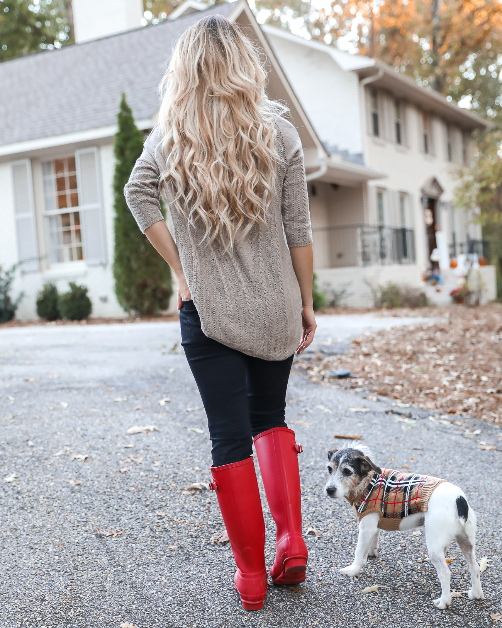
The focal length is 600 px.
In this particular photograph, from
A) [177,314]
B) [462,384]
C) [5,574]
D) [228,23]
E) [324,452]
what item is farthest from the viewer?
[177,314]

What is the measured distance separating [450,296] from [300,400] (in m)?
12.9

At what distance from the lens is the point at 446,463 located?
3.70m

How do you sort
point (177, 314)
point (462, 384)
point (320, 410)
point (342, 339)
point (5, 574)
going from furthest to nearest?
point (177, 314) → point (342, 339) → point (462, 384) → point (320, 410) → point (5, 574)

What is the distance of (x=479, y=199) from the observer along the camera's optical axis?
41.2 ft

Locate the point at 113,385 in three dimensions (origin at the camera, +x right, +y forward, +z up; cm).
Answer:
(-127, 557, -66)

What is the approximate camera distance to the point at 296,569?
214cm

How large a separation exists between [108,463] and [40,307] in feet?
32.4

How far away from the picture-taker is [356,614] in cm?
208

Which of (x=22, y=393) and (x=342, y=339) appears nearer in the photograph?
(x=22, y=393)

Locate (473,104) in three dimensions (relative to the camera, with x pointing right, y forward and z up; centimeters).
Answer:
(1080, 2930, 1017)

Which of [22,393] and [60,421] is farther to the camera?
[22,393]

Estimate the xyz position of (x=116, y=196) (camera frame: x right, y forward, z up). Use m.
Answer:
(-2.71, 12.14, 2.36)

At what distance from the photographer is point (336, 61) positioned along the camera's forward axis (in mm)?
16672

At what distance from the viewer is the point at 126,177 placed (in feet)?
39.1

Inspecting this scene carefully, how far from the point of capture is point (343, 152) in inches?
676

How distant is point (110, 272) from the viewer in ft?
42.5

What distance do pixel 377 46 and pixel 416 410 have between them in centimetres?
2529

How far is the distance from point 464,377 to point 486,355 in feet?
3.73

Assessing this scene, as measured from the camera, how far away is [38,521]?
9.50 ft

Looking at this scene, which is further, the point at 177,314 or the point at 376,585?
the point at 177,314

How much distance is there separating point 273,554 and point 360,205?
1556cm

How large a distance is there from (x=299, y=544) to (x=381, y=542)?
664 mm
